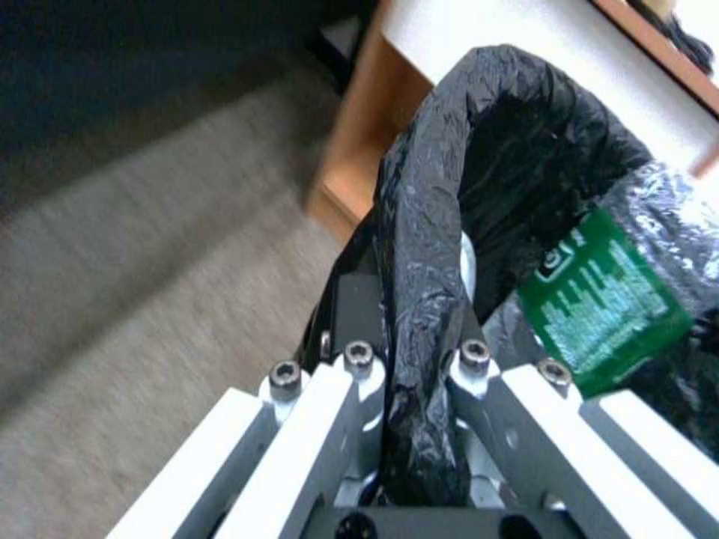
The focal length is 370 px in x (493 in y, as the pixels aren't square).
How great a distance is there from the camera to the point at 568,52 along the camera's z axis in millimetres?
444
